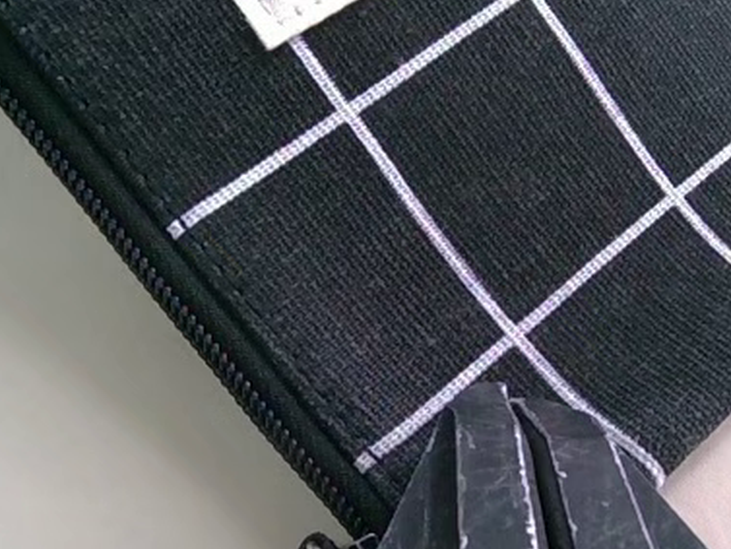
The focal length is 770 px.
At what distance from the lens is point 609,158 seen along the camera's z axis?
12.2 cm

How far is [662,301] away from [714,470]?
0.034 metres

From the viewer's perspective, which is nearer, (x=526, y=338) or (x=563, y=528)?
(x=563, y=528)

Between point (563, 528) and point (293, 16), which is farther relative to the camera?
point (293, 16)

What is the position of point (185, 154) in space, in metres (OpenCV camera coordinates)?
(-0.023, -0.016, 0.105)

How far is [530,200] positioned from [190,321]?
0.053m

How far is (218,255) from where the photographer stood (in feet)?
0.336

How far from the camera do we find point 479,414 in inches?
3.25

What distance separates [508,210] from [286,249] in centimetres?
3.5

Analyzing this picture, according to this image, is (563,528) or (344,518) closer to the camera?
(563,528)

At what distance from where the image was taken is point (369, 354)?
0.336ft

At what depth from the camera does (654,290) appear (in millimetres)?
116

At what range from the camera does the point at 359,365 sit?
101mm

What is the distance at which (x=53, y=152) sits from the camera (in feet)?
0.349

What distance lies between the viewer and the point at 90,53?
0.106 meters

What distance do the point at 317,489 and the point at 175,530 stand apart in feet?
0.080

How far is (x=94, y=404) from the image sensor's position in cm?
11.4

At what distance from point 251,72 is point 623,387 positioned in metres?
0.070

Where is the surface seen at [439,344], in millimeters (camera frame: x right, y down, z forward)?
(10, 10, 106)

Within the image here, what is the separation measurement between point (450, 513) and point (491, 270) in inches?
2.02

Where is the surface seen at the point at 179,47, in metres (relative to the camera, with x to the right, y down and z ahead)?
(-0.025, -0.030, 0.109)
